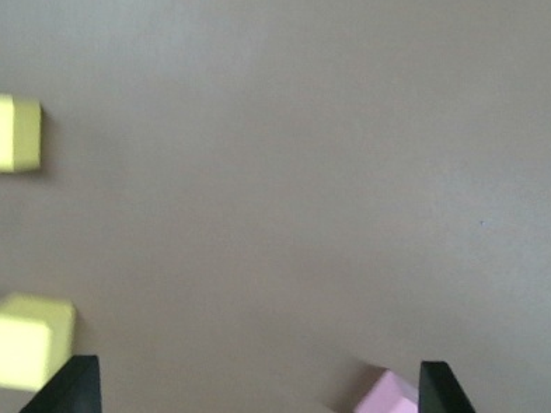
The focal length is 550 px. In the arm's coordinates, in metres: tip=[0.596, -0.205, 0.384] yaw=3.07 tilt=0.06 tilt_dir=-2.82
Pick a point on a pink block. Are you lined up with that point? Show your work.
Pink block: pixel (389, 409)
Going straight down, the gripper lands at: (264, 220)
Offset right in the image ≈ 0.115 m
Offset up in the image ≈ -0.179 m
Image right, in the arm's axes = (cos(yaw), sin(yaw)) = (cos(3.07), sin(3.07)) = (-0.997, 0.072)
Image up, in the arm's axes = (-sin(yaw), cos(yaw)) = (-0.072, -0.997)
Move = offset right * image right + offset up * image up = 0.115 * (-0.997, 0.072) + (-0.179) * (-0.072, -0.997) = (-0.102, 0.187) m
New position = tip + move = (0.596, -0.205) + (-0.102, 0.187) = (0.494, -0.018) m
Distance to move = sqrt((-0.102)^2 + 0.187^2) = 0.213 m
Lined up (within 0.02 m)? 0.213 >= 0.02, so no
